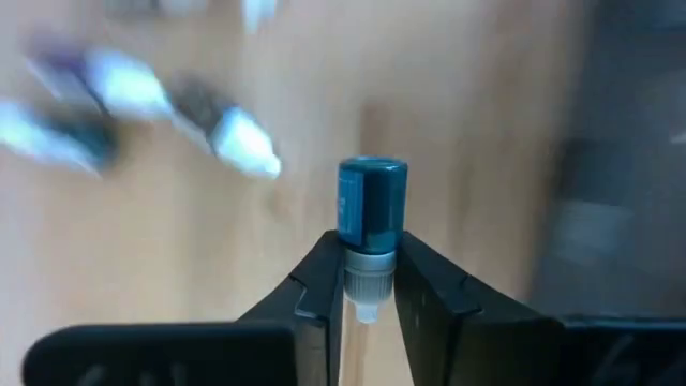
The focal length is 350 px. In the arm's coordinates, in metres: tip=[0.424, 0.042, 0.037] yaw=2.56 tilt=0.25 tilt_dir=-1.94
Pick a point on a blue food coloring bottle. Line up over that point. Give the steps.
Blue food coloring bottle: at (372, 202)
Going straight down, the gripper lands at: (375, 251)
Gap right in the image ≈ -0.001 m
Gap up in the image ≈ 0.018 m
Image right, in the arm's axes = (cos(yaw), sin(yaw)) = (cos(2.56), sin(2.56)) = (-0.836, 0.549)
Image up, in the arm's axes = (-sin(yaw), cos(yaw)) = (-0.549, -0.836)
Move = gap right × image right + gap up × image up = -0.001 × (-0.836, 0.549) + 0.018 × (-0.549, -0.836) = (-0.009, -0.016) m
Goal = tip + move = (0.424, 0.042) + (-0.009, -0.016) = (0.415, 0.026) m
Length of the move = √((-0.009)² + (-0.016)²) = 0.018 m
Already lined up (within 0.02 m)? 0.018 < 0.02, so yes
